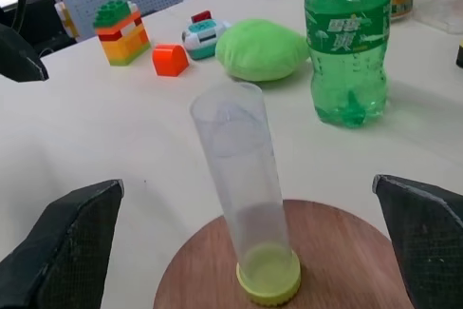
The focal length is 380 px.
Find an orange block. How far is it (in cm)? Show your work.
Location: (171, 61)
Edges: (153, 60), (188, 60)
Size in pixels = 188 - 153 = 35 px
Physical size ~ 4.8 cm
Depth = focal length * physical size / size in pixels = 380 * 4.8 / 35 = 52.1 cm
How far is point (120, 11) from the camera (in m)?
0.564
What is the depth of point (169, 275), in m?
0.226
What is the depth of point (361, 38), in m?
0.281
